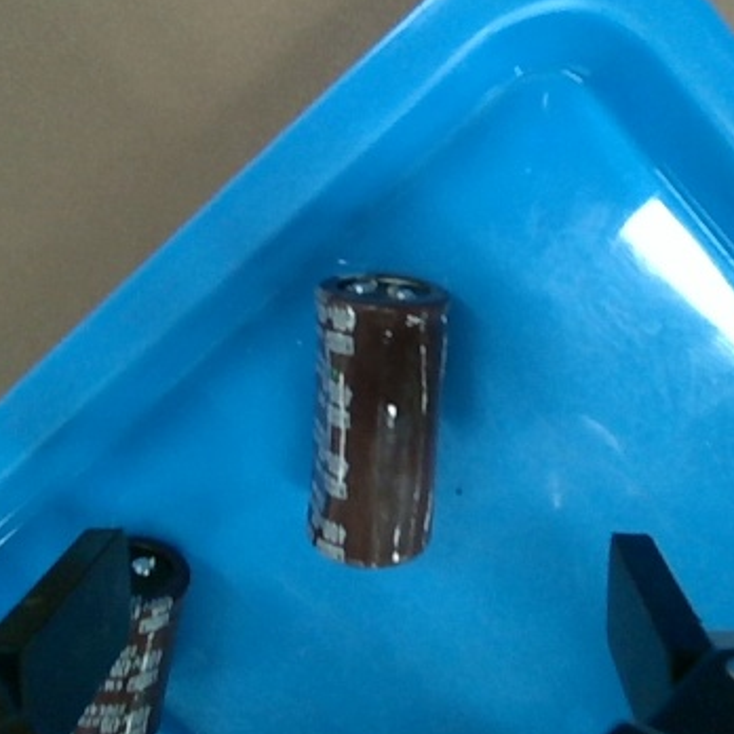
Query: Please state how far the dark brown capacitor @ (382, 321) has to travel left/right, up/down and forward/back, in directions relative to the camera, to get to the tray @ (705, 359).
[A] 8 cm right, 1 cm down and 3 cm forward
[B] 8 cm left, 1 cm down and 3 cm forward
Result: A
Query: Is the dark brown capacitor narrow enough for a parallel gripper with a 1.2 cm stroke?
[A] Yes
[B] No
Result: B
